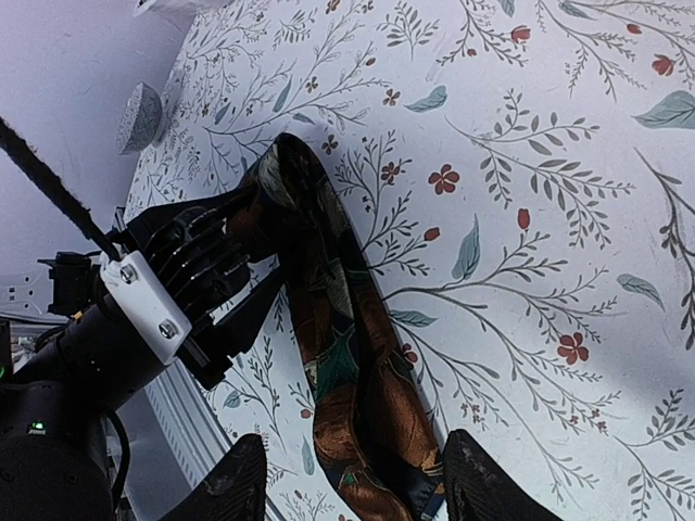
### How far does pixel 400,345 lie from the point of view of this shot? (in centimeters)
~19.5 centimeters

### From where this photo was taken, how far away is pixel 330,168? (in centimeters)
~24.2 centimeters

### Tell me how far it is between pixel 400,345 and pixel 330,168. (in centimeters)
~12.3 centimeters

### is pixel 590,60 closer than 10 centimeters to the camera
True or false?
false

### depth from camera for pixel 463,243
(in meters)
~0.176 meters

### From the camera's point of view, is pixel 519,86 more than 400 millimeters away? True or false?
false

